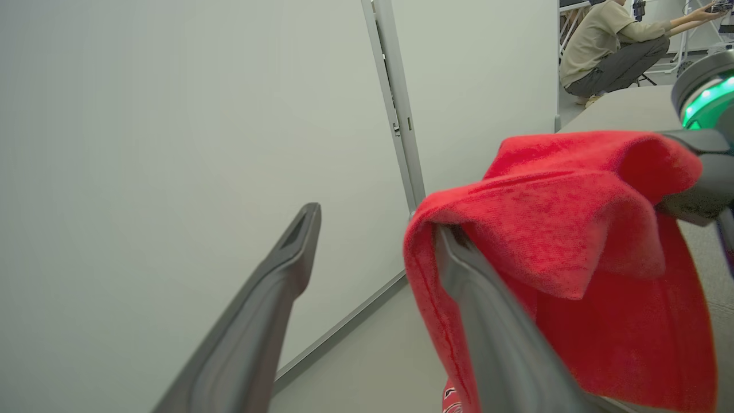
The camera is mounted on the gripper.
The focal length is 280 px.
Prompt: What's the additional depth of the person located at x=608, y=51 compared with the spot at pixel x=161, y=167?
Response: Roughly 109.9 cm.

